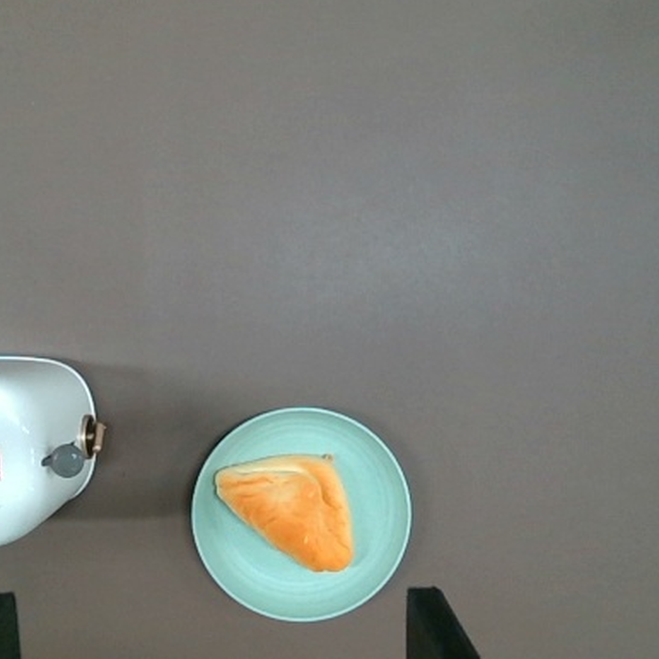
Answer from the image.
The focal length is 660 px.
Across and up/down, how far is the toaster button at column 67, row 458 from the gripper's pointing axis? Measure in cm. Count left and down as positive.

(13.2, 5.9)

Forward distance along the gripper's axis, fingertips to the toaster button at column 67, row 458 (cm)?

31.8

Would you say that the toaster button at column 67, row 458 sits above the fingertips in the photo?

yes

